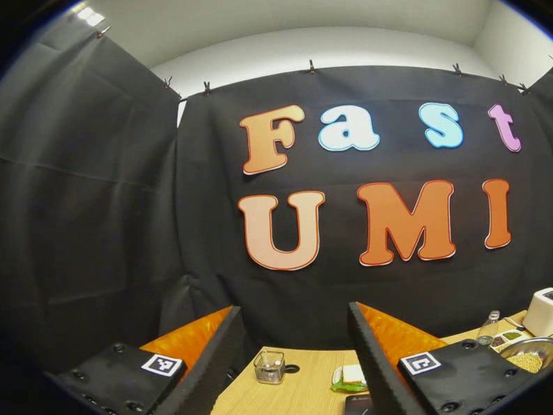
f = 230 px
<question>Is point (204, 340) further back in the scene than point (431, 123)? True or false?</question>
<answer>false</answer>
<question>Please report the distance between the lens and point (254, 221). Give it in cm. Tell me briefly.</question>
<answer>In camera coordinates, point (254, 221) has a depth of 82 centimeters.</answer>
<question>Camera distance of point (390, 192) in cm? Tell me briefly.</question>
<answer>Point (390, 192) is at a depth of 66 centimeters.</answer>
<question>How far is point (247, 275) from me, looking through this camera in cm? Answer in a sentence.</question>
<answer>From the viewpoint of this photo, point (247, 275) is 79 centimeters away.</answer>
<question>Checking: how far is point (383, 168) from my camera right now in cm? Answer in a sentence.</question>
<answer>The distance from the camera to point (383, 168) comes out to 69 centimeters.</answer>
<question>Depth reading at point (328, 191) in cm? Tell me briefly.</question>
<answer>The picture puts point (328, 191) at a depth of 74 centimeters.</answer>
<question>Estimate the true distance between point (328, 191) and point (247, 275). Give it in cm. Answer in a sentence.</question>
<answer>A straight line from point (328, 191) to point (247, 275) would be 46 centimeters long.</answer>
